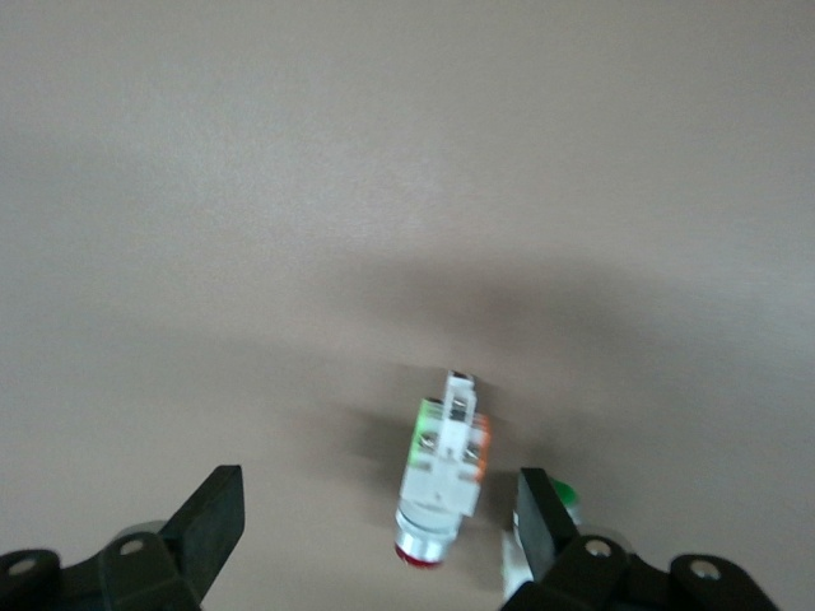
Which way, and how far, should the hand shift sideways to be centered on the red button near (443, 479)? Right by 2 cm.
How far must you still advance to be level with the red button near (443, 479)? Approximately 4 cm.
